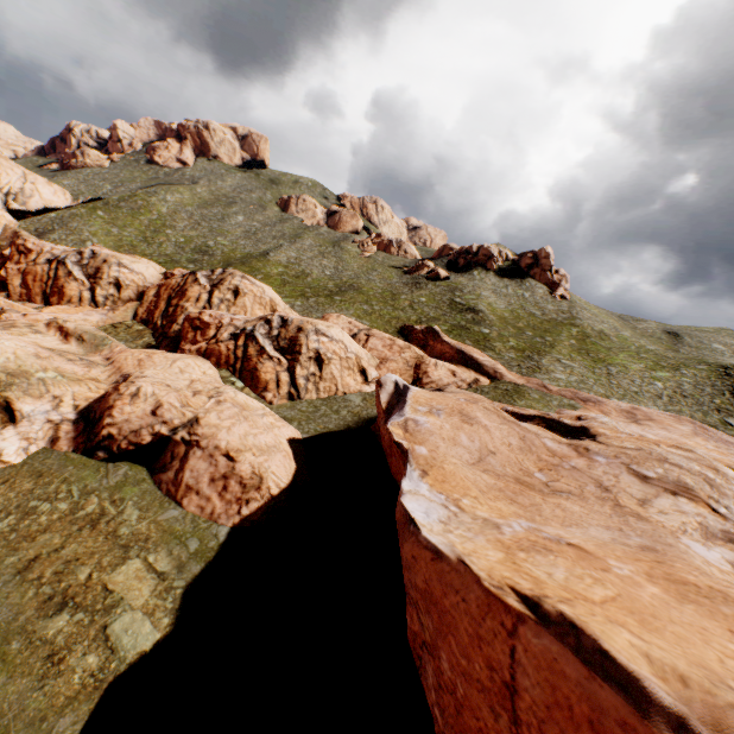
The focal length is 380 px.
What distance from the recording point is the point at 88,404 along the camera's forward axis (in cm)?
2478

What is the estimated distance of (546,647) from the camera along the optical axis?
724cm

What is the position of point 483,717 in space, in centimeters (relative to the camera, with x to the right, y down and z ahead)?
(250, 749, 819)

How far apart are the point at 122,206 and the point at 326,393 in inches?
2800

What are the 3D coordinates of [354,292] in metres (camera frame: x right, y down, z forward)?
(-2.12, -12.69, 64.58)

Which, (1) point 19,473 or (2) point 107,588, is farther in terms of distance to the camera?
(1) point 19,473

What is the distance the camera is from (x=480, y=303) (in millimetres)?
62604

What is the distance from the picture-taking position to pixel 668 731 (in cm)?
584

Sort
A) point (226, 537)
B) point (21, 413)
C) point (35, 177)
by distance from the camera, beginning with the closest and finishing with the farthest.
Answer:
point (226, 537) < point (21, 413) < point (35, 177)

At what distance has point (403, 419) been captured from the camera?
20.1 metres

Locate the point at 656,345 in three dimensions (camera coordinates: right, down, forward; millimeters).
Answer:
(49600, -3831, 65631)

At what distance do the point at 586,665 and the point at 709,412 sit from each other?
142 ft

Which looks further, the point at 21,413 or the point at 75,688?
the point at 21,413

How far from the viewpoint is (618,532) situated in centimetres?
1317

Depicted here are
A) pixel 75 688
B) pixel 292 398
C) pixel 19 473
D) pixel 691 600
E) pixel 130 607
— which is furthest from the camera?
pixel 292 398

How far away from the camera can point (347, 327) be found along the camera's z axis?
44354 millimetres

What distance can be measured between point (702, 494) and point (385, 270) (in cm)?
6850

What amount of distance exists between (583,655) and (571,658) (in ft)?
0.71

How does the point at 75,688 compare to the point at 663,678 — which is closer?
the point at 663,678

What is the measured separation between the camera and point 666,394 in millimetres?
40793

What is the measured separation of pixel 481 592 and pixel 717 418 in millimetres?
42203

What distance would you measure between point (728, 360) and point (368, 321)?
59313mm

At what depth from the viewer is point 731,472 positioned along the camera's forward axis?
62.8ft
